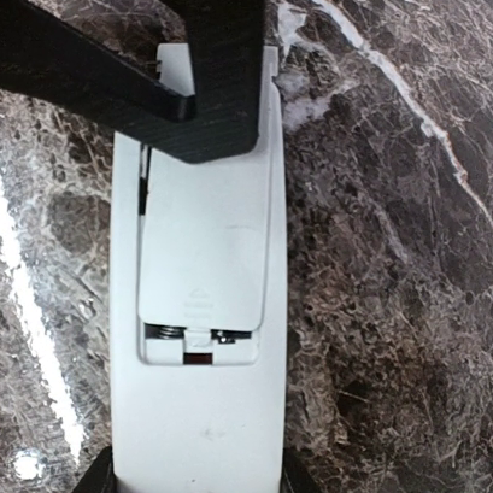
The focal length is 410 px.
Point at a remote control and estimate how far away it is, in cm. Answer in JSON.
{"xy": [198, 439], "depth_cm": 7.7}
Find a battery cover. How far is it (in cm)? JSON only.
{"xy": [199, 270], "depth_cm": 7.9}
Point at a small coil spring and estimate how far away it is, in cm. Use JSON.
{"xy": [166, 330], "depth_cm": 8.0}
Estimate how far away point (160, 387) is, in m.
0.078
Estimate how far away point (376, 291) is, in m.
0.101
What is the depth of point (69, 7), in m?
0.106
